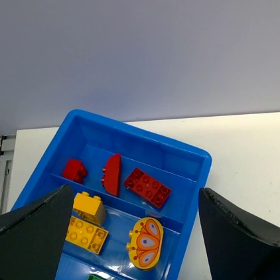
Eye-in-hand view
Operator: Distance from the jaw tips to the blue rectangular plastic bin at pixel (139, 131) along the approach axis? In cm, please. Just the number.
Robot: 16.3
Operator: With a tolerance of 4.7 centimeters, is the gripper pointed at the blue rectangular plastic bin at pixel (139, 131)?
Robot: No.
